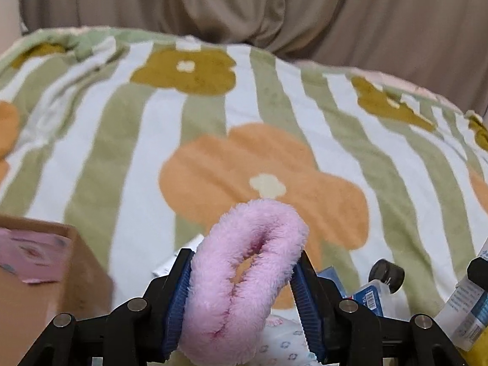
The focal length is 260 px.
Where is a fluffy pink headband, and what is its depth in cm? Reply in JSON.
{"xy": [225, 314], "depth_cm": 9.0}
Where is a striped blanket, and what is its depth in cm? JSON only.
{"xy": [121, 134], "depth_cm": 37.2}
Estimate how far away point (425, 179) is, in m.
0.364
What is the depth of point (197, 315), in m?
0.087
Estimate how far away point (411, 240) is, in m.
0.304
